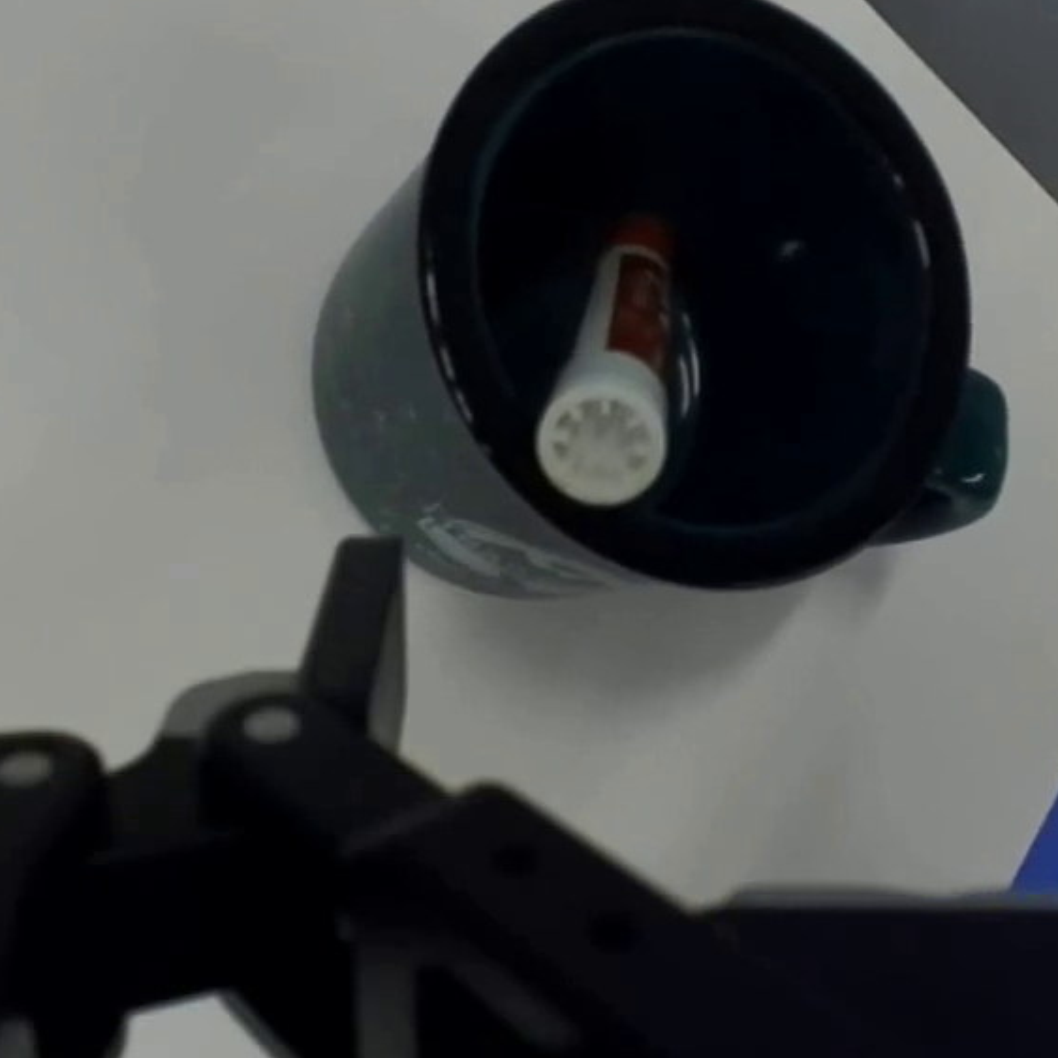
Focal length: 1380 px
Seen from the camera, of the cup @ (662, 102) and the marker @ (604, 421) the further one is the cup.
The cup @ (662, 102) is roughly 12.5 cm across.
